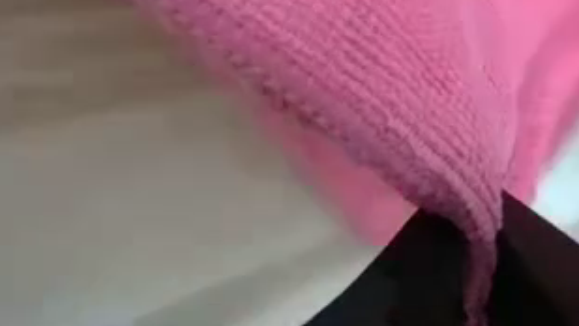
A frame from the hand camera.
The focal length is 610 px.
Guess how far the surface at (265,53) is from the lens. Give it in inches. Answer: 3.9 inches
Guess how far the surface at (87,12) is from the lens. Give it in inches. Answer: 4.2 inches
Guess how far the surface at (210,218) is from the lens. Give it in inches. Answer: 5.1 inches
Guess how far the surface at (270,126) is from the lens. Give it in inches. Answer: 5.1 inches
Guess how far the surface at (214,231) is from the lens. Give it in inches. Answer: 5.2 inches
Guess how far the surface at (334,225) is from the lens. Give it in inches. Answer: 5.8 inches
